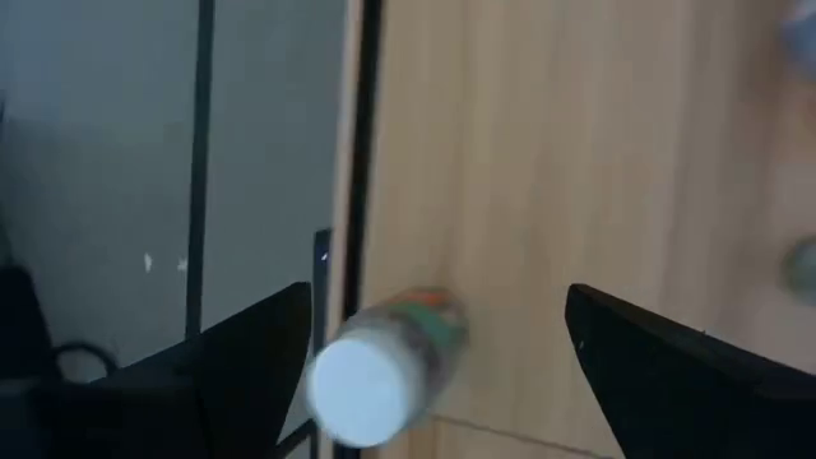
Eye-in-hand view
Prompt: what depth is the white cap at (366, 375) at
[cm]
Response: 17.4

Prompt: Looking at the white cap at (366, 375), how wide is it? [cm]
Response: 5.1

